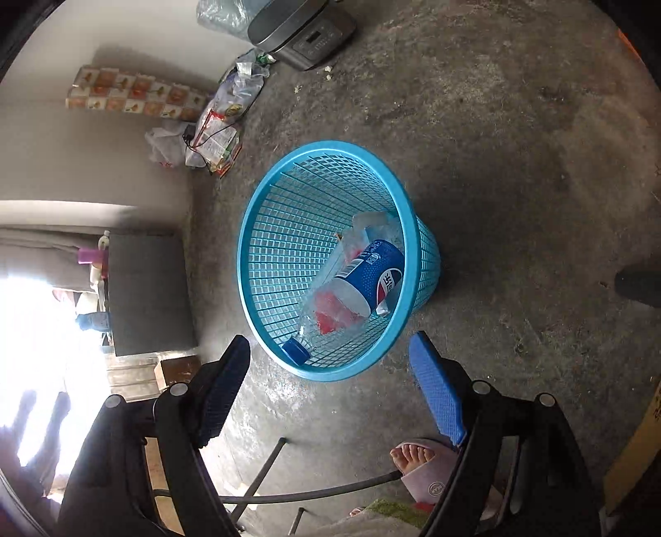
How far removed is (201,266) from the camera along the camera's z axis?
38.84 inches

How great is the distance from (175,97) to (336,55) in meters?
0.849

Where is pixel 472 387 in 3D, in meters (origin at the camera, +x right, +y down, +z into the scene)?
(0.051, 0.040, 0.072)

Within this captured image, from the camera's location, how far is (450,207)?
362 millimetres

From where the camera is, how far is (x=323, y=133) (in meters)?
0.538

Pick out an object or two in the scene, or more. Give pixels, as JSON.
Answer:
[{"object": "clear Pepsi bottle", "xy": [364, 277]}, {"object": "blue mesh basket", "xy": [256, 215]}]

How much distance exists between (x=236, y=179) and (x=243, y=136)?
0.172m

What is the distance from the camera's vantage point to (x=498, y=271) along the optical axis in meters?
0.315

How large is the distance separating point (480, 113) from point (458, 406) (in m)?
0.451

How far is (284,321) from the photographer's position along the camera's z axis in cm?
34.8

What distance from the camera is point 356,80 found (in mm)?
471

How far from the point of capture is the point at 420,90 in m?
0.375

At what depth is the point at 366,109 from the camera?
1.507 ft

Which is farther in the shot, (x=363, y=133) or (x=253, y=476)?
(x=253, y=476)

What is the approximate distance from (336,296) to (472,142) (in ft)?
1.089

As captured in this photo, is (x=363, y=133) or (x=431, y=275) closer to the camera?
(x=431, y=275)

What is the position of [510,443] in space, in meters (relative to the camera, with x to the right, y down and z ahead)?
(0.310, 0.290, 0.271)

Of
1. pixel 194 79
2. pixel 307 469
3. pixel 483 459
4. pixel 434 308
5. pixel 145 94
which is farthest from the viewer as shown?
pixel 194 79
